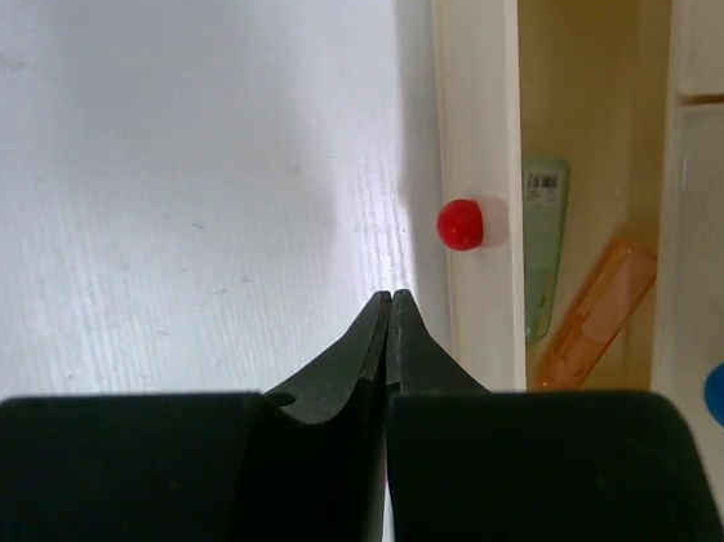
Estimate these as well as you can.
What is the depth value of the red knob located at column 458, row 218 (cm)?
18 cm.
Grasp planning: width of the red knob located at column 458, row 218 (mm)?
16 mm.
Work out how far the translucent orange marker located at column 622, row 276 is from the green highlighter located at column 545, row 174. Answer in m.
0.07 m.
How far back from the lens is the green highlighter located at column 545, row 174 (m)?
0.23 m.
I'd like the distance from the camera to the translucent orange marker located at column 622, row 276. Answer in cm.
24 cm.
